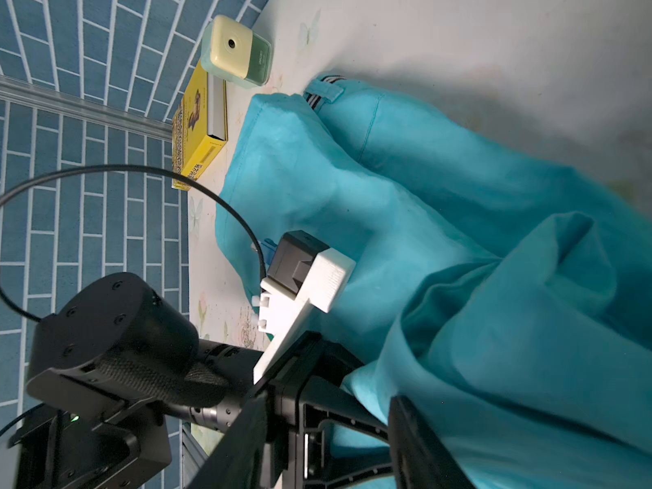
Input: Find the real distance, not the image one, between point <295, 56> and point <550, 109>.
Output: approximately 29.2 cm
Input: Which is at a greater distance from the camera, point <194, 349> or point <295, 56>?
Output: point <295, 56>
Input: Let me know the depth of point <386, 262>.
Output: approximately 17.2 cm
Input: What's the camera depth reading for point <301, 69>?
Output: approximately 33.7 cm
